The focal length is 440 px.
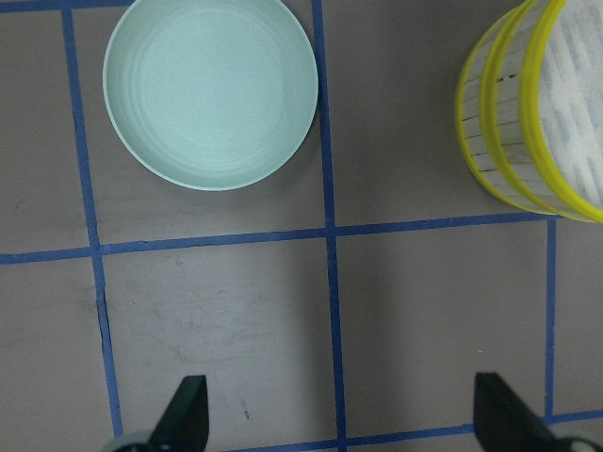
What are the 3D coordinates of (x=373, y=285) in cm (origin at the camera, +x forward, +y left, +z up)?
(46.8, -7.3, -6.5)

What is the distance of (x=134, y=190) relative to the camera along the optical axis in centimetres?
44.0

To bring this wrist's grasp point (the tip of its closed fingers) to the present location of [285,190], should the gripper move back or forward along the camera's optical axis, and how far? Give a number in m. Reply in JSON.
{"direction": "forward", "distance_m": 0.289}

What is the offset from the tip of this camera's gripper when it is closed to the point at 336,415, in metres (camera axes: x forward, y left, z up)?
(0.323, -0.023, -0.153)

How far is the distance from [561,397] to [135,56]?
58.7 centimetres

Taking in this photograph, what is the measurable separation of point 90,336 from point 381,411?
323 mm

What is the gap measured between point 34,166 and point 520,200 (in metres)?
0.479

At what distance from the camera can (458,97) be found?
44.3 cm

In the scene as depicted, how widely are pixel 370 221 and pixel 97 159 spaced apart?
28.4cm

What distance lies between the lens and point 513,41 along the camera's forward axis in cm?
35.9

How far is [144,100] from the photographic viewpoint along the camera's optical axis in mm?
425

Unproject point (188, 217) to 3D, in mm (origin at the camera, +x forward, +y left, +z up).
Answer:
(446, 119, 8)

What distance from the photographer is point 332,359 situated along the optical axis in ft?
1.559

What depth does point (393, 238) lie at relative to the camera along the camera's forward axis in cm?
46.3

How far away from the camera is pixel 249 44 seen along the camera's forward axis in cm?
42.7

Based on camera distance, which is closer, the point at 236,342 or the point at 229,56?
the point at 229,56

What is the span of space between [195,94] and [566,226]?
417mm

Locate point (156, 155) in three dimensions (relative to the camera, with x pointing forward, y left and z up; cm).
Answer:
(42.5, 14.5, 6.8)

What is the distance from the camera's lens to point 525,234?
1.549ft

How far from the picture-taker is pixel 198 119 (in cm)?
43.2

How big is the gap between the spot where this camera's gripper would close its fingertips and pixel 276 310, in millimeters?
309

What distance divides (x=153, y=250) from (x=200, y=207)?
2.61 inches

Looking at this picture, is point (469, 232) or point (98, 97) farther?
point (469, 232)

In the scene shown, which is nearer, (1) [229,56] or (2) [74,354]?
(1) [229,56]

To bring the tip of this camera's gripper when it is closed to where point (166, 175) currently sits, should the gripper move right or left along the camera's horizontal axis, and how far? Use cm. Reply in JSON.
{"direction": "left", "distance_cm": 14.5}
